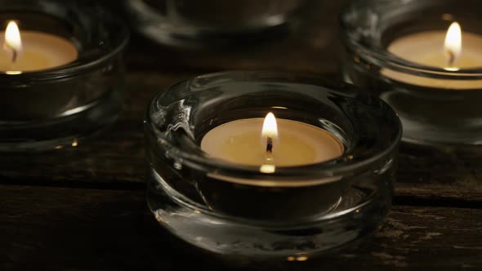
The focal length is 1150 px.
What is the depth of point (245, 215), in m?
0.29
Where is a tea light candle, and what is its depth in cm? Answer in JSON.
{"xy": [271, 142], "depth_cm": 31.9}
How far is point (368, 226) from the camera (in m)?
0.30
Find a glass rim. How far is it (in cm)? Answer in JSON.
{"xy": [281, 173], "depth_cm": 28.4}
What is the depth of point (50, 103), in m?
0.34
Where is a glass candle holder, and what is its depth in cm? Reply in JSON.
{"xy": [282, 191], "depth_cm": 28.7}
